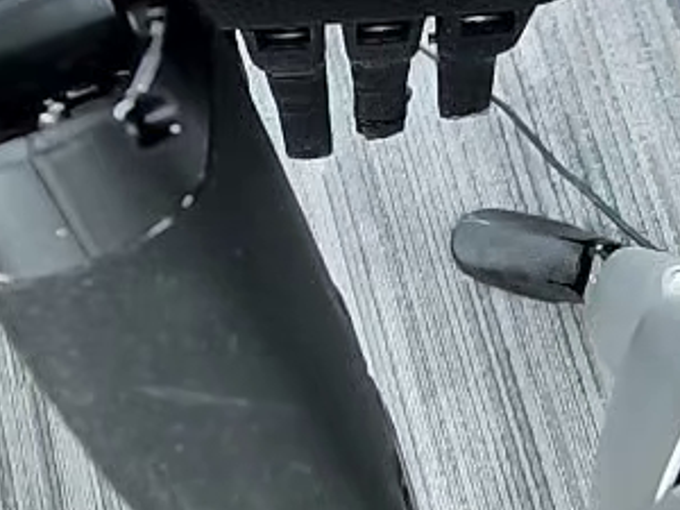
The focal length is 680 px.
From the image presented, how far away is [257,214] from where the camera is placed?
0.230 ft

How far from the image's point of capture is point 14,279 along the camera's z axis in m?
0.06

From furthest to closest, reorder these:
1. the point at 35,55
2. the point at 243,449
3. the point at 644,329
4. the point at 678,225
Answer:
the point at 678,225, the point at 644,329, the point at 243,449, the point at 35,55

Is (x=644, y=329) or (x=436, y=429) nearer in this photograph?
(x=644, y=329)

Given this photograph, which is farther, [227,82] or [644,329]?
[644,329]

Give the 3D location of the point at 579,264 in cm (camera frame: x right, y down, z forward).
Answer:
(18.3, 0.5, 53.9)

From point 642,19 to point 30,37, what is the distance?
60.5 centimetres

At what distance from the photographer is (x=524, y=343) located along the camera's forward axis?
0.58 metres

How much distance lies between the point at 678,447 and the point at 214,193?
165mm

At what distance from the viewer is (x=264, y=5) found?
64 millimetres

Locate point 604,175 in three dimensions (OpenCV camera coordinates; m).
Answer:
(0.215, -0.066, 0.567)

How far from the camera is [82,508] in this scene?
2.120 ft

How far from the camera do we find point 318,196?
613 millimetres

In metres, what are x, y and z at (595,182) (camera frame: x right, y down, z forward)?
(0.208, -0.061, 0.569)

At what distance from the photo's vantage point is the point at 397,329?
1.961 feet

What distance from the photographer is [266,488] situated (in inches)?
3.17

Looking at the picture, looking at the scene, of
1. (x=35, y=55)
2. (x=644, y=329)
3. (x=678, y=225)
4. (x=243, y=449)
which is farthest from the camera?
(x=678, y=225)

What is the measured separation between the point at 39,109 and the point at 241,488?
0.05 m

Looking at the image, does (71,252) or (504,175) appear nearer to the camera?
(71,252)

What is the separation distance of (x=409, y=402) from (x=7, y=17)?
0.57 m

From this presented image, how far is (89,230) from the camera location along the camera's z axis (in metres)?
0.06

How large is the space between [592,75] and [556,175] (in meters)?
0.09

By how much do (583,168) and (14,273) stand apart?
56.4 centimetres
